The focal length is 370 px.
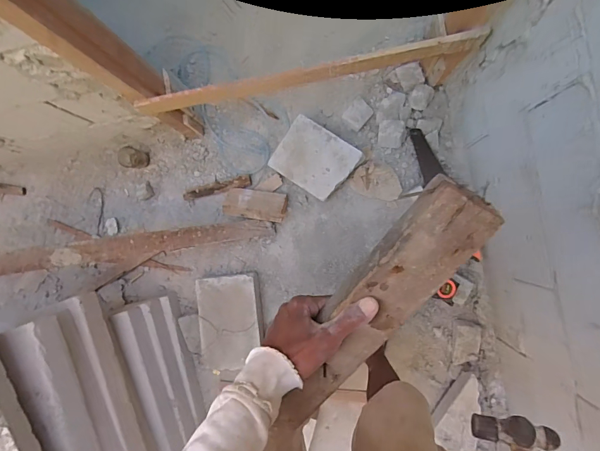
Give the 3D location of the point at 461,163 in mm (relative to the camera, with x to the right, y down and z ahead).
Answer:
(503, -193, 1156)

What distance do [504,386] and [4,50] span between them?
150.9 cm

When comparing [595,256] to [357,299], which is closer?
[357,299]

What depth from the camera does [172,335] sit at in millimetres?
1241

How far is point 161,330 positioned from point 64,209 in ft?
2.06

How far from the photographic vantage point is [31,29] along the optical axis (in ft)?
2.02

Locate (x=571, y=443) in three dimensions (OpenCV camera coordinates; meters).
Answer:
(0.610, 0.490, 0.833)

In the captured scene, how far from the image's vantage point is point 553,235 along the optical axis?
29.65 inches

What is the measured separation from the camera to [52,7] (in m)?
0.61

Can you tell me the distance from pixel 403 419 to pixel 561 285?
41.9 centimetres

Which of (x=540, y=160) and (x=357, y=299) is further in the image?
(x=540, y=160)

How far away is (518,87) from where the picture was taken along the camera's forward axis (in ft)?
2.64

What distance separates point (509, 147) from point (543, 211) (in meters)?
0.19

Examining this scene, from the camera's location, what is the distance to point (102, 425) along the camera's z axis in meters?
0.92

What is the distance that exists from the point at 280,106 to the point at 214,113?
0.23 metres

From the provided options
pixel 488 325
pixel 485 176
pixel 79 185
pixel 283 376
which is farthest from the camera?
pixel 79 185

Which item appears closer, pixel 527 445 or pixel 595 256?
pixel 527 445

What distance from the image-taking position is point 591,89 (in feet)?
1.93

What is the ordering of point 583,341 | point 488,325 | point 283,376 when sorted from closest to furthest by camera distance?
point 283,376 < point 583,341 < point 488,325

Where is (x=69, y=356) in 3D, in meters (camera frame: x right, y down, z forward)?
(-0.554, 0.315, 0.892)

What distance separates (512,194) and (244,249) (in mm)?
827

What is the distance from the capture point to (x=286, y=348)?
396 millimetres

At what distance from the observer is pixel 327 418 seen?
1259mm
